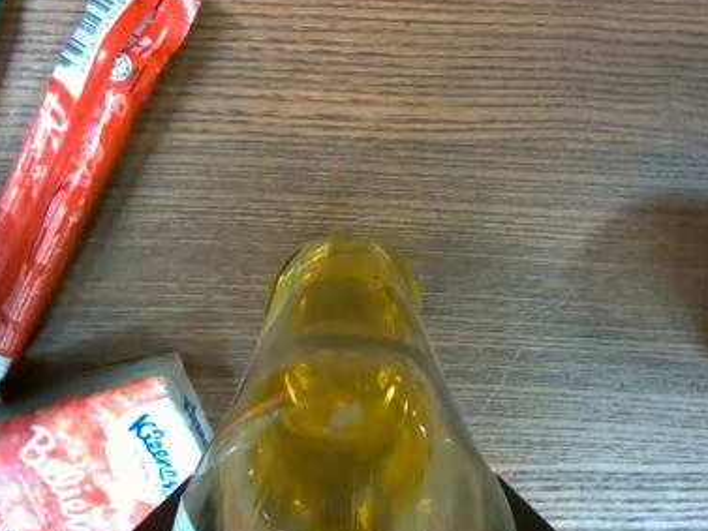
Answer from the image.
The spot at pixel 690,334: more than 17cm from the lens or not? Answer yes or no. Answer: yes
The spot at pixel 17,224: more than 30cm from the lens or not? Answer yes or no. Answer: no
The spot at pixel 59,179: more than 9cm from the lens or not? Answer yes or no. Answer: yes
The spot at pixel 496,509: more than 5cm from the lens or not? Answer yes or no. Answer: yes
The spot at pixel 643,344: more than 12cm from the lens or not? Answer yes or no. Answer: yes
The spot at pixel 183,470: more than 9cm from the lens or not? Answer yes or no. Answer: yes
What's the depth to the spot at pixel 643,475? Answer: about 23.3cm
